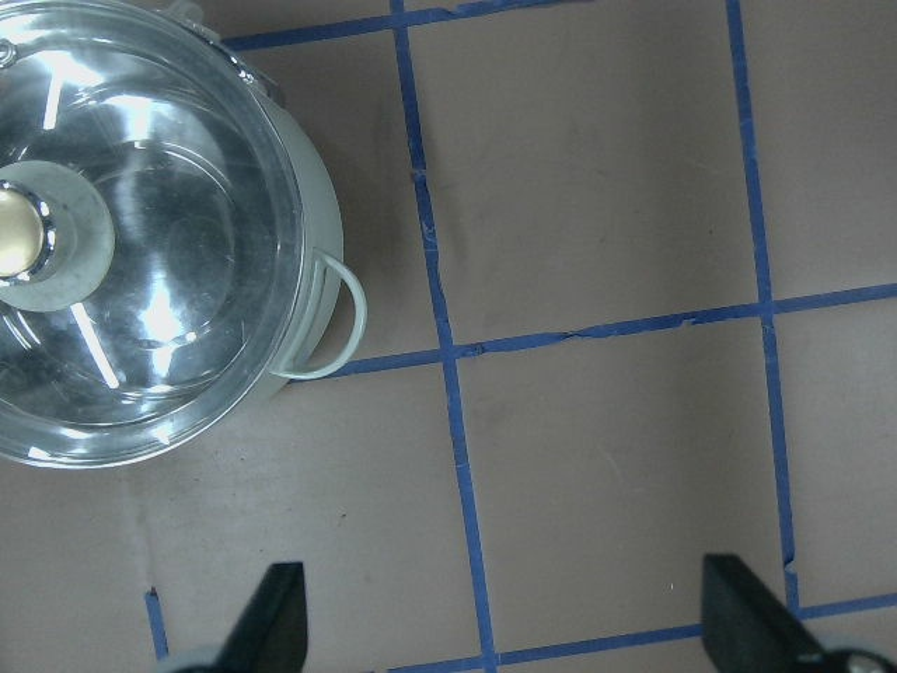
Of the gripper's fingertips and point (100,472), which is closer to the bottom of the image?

the gripper's fingertips

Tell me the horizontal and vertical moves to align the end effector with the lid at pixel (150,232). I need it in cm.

20.9 cm to the left, 9.6 cm up

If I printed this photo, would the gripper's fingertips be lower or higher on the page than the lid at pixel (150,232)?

lower

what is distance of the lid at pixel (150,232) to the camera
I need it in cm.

around 42.5 cm

